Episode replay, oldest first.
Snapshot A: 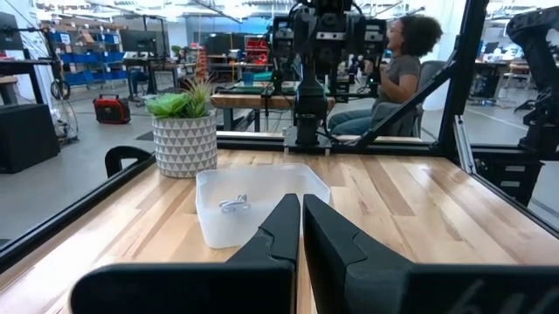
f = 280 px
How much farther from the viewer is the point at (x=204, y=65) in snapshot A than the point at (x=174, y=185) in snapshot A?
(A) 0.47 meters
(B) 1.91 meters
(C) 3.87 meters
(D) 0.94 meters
C

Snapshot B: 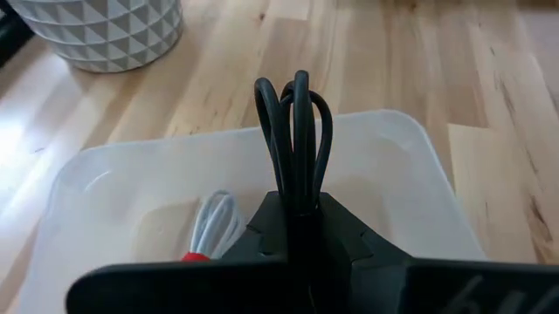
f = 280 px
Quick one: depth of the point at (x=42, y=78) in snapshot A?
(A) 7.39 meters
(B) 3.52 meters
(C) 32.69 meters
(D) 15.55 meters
B

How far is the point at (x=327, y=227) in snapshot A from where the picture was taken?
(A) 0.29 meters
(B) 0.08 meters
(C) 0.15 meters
B

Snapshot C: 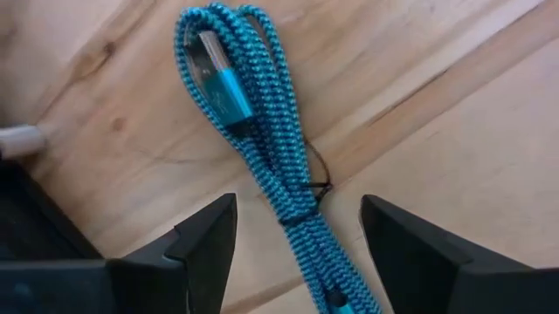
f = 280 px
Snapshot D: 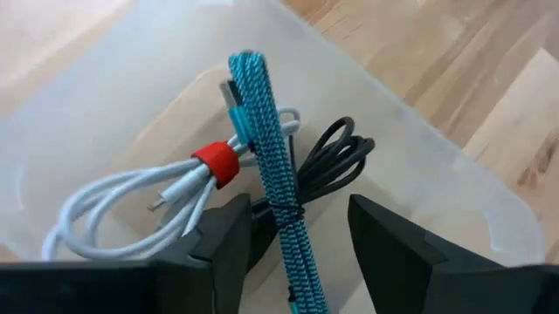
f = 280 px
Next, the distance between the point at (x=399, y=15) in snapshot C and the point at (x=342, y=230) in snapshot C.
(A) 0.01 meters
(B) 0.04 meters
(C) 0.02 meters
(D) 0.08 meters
D

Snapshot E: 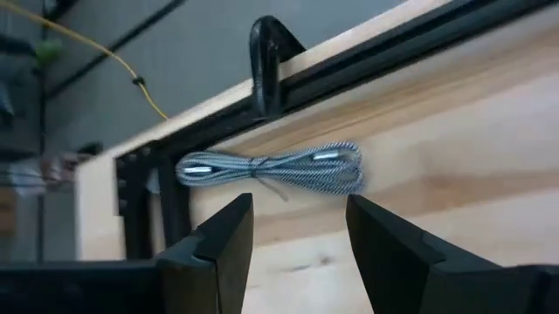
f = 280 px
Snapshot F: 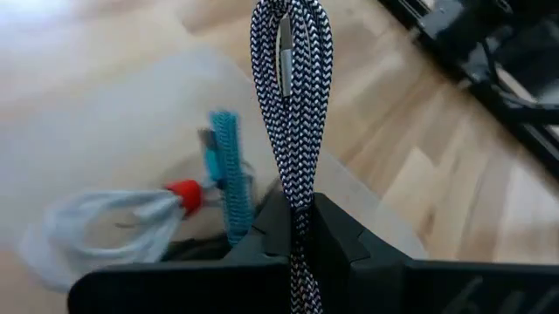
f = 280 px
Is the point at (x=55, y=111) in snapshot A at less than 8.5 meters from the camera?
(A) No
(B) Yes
B

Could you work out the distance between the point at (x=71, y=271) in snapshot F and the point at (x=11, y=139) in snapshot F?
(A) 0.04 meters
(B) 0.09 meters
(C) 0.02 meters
B

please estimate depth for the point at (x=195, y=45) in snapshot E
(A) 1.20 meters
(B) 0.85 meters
A

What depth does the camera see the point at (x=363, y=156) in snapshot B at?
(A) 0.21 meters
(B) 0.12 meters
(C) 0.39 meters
A

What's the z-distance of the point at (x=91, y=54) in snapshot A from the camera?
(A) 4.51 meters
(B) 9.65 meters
A

